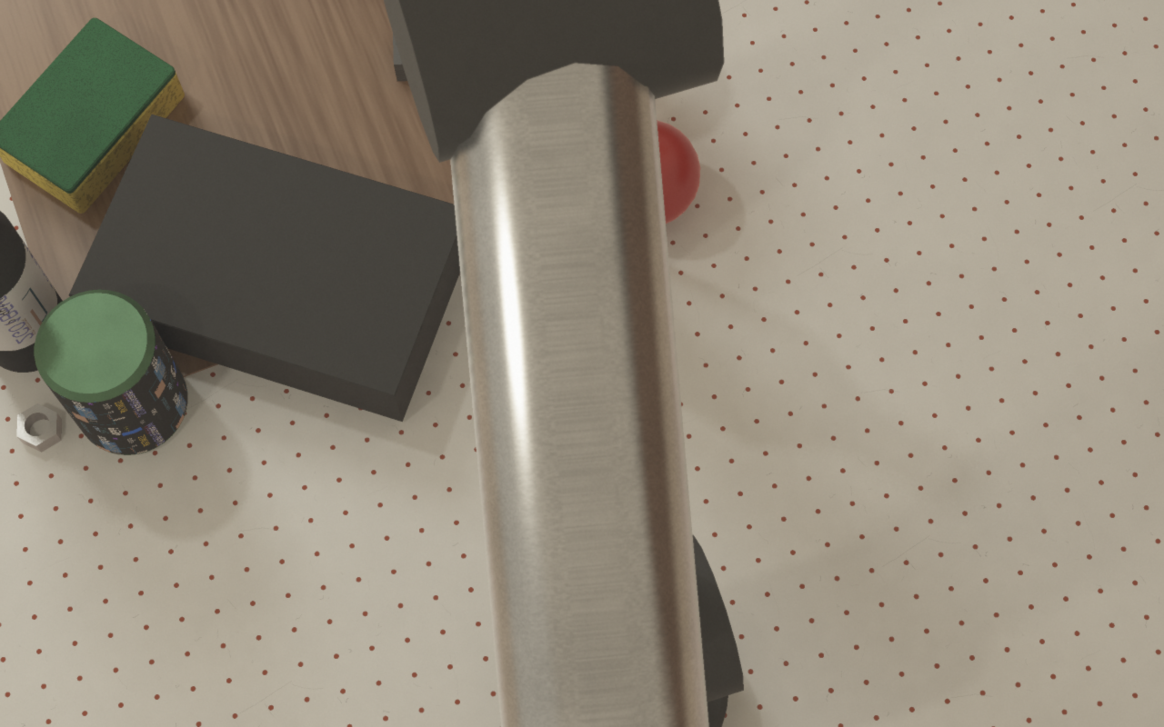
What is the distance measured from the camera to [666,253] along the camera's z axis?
2.236 ft

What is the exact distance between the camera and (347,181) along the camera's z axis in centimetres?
134.2

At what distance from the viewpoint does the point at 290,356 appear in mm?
1298

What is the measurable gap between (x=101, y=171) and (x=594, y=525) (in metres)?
0.816

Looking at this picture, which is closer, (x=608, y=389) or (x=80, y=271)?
(x=608, y=389)

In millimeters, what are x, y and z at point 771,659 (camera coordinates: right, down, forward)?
(119, 186, 1275)

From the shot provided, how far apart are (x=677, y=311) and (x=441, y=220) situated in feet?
0.555

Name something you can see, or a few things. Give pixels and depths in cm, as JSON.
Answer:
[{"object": "can", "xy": [111, 372], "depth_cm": 123.1}, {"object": "box", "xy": [278, 264], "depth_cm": 132.1}]

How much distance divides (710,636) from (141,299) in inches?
18.22

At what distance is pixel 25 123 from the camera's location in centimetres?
137.4

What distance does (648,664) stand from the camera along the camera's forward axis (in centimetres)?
65.9

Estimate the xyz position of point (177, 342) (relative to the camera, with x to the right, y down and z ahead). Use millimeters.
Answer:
(-265, -14, 1333)

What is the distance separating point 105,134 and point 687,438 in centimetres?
44.2

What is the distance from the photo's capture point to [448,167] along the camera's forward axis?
4.592 ft

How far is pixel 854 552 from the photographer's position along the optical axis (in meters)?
1.299

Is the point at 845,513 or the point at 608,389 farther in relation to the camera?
the point at 845,513

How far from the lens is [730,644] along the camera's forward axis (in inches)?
42.59
